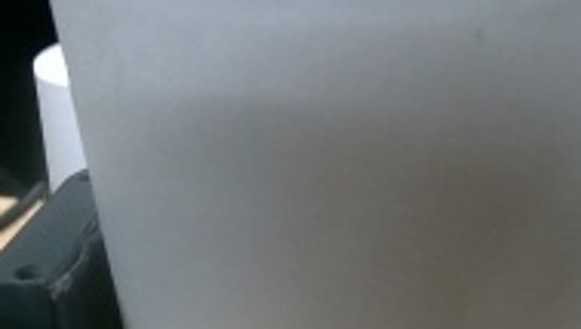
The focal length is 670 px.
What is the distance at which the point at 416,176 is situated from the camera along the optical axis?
48 millimetres

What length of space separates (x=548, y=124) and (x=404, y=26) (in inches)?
0.56

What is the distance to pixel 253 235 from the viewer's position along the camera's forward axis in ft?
0.171

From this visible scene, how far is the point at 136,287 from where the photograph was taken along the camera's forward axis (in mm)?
66

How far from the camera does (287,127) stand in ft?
0.153

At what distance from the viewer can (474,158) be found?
47mm

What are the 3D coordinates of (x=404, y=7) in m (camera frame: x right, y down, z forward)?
(0.007, -0.010, 0.041)

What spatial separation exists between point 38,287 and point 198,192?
0.027 m

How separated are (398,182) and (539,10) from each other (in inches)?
0.59

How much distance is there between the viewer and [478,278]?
53 millimetres

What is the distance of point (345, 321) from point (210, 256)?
0.012m

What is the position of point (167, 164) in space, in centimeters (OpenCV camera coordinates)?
(-1.0, 0.0, 5.3)

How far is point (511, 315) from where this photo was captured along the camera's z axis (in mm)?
56

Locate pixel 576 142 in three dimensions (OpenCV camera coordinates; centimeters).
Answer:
(2.2, -0.2, 5.0)

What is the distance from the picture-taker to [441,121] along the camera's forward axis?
0.046 m

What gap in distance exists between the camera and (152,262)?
0.061m

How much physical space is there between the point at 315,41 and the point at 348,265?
1.8 centimetres
